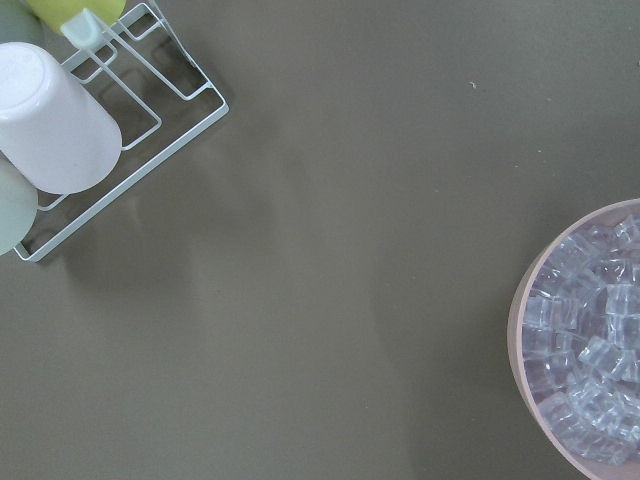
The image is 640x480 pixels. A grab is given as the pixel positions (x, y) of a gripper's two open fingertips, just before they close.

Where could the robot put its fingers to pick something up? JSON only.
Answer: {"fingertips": [[165, 99], [218, 70]]}

